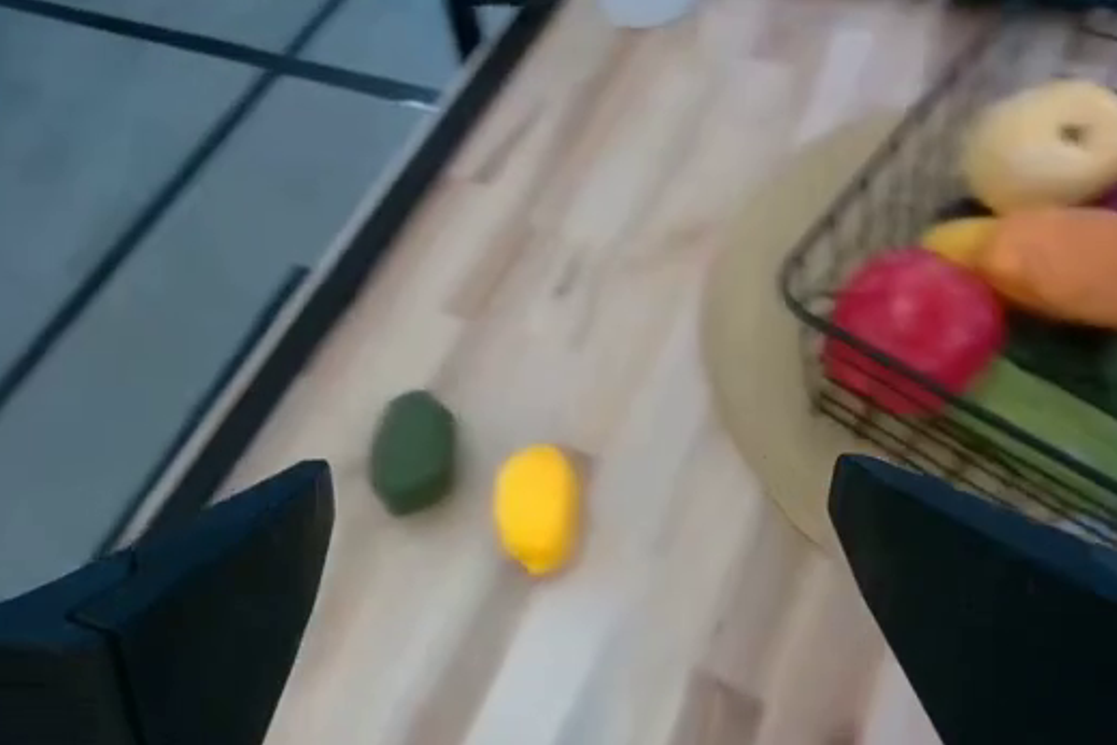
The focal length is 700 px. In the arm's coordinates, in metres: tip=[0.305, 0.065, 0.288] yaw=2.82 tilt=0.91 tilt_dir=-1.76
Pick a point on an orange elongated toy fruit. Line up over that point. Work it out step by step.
Orange elongated toy fruit: at (1096, 265)
Spot straight below the gripper: (637, 700)
Offset right in the image: about 0.225 m
Offset up in the image: about 0.162 m
Image right, in the arm's axes = (cos(yaw), sin(yaw)) = (cos(2.82), sin(2.82)) = (-0.949, 0.316)
Image up, in the arm's axes = (-sin(yaw), cos(yaw)) = (-0.316, -0.949)
Move = offset right * image right + offset up * image up = 0.225 * (-0.949, 0.316) + 0.162 * (-0.316, -0.949) = (-0.265, -0.083) m
Goal = tip + move = (0.305, 0.065) + (-0.265, -0.083) = (0.040, -0.018) m
Distance to move = sqrt((-0.265)^2 + (-0.083)^2) = 0.278 m
Already lined up (within 0.02 m)? 0.278 >= 0.02, so no
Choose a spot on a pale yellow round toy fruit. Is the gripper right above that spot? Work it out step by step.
Pale yellow round toy fruit: at (1053, 136)
Spot straight below the gripper: (637, 700)
Offset right in the image: about 0.241 m
Offset up in the image: about 0.249 m
Image right, in the arm's axes = (cos(yaw), sin(yaw)) = (cos(2.82), sin(2.82)) = (-0.949, 0.316)
Image up, in the arm's axes = (-sin(yaw), cos(yaw)) = (-0.316, -0.949)
Move = offset right * image right + offset up * image up = 0.241 * (-0.949, 0.316) + 0.249 * (-0.316, -0.949) = (-0.307, -0.160) m
Goal = tip + move = (0.305, 0.065) + (-0.307, -0.160) = (-0.002, -0.095) m
Distance to move = sqrt((-0.307)^2 + (-0.160)^2) = 0.346 m
Lined up (within 0.02 m)? 0.346 >= 0.02, so no
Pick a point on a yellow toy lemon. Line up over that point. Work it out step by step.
Yellow toy lemon: at (536, 479)
Spot straight below the gripper: (637, 700)
Offset right in the image: about -0.044 m
Offset up in the image: about 0.109 m
Image right, in the arm's axes = (cos(yaw), sin(yaw)) = (cos(2.82), sin(2.82)) = (-0.949, 0.316)
Image up, in the arm's axes = (-sin(yaw), cos(yaw)) = (-0.316, -0.949)
Move = offset right * image right + offset up * image up = -0.044 * (-0.949, 0.316) + 0.109 * (-0.316, -0.949) = (0.007, -0.117) m
Goal = tip + move = (0.305, 0.065) + (0.007, -0.117) = (0.312, -0.052) m
Distance to move = sqrt(0.007^2 + (-0.117)^2) = 0.117 m
Already lined up (within 0.02 m)? 0.117 >= 0.02, so no
